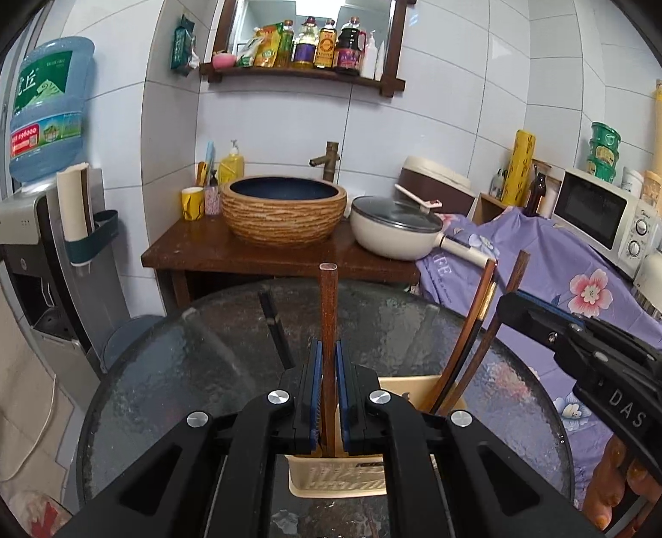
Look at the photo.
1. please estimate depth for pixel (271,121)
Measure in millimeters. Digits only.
882
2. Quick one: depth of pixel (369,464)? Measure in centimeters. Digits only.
14
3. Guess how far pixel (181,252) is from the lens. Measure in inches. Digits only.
25
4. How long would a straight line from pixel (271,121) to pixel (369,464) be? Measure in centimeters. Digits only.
105
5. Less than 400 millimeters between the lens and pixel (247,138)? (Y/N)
N.
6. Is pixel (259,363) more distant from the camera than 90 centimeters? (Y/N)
N.
